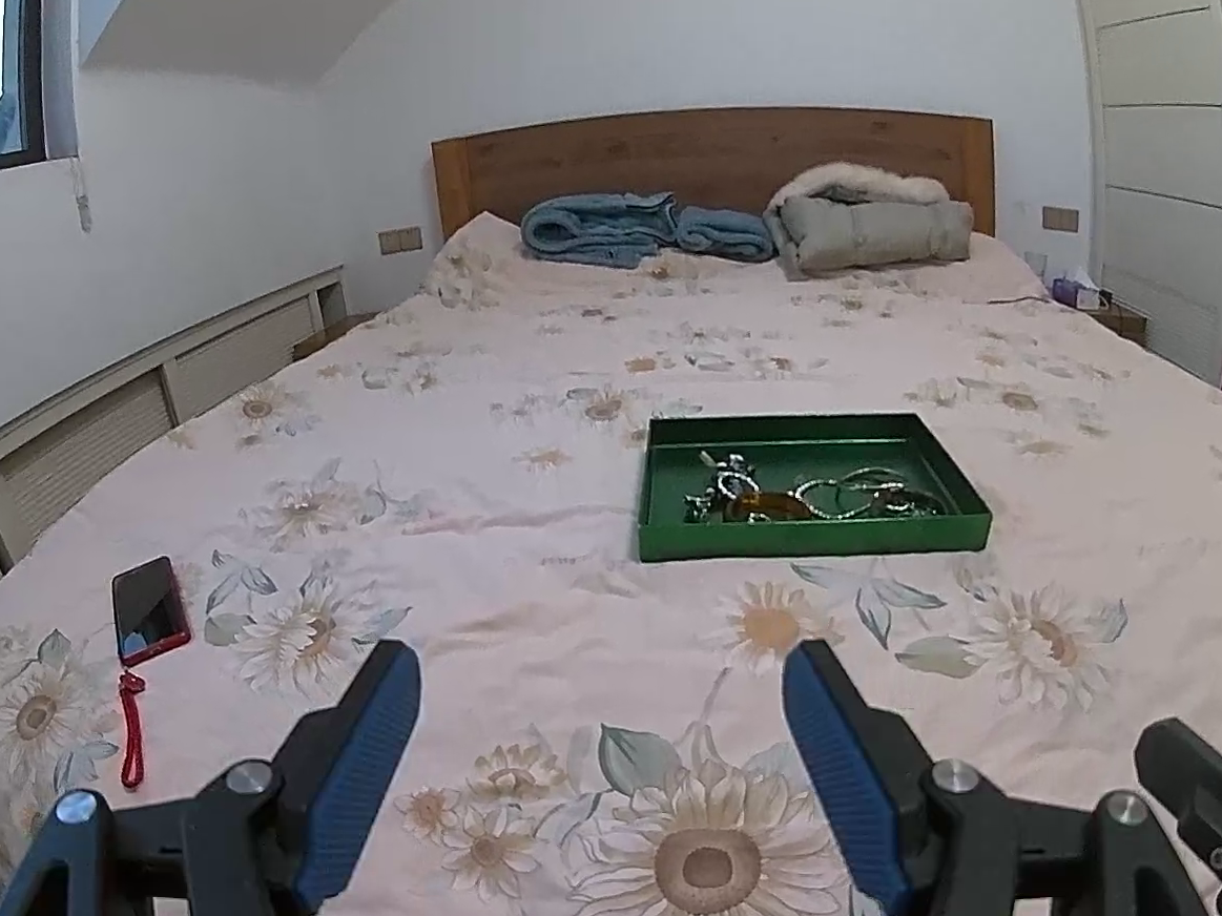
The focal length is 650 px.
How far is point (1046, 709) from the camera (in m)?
0.315
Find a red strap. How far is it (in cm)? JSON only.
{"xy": [129, 679], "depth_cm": 41.4}
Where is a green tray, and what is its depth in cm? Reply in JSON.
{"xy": [789, 452], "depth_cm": 66.9}
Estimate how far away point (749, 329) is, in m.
1.134
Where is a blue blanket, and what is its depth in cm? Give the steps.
Location: (591, 229)
Edge pixels: (521, 232), (675, 230)
Size in pixels = sqrt((675 - 521)^2 + (232 - 230)^2) = 154 px
Actual size ≈ 41.5 cm
Depth = focal length * actual size / size in pixels = 650 * 41.5 / 154 = 175.2 cm
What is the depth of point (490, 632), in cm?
45.8
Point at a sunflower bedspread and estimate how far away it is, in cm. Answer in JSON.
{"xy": [602, 902], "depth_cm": 26.1}
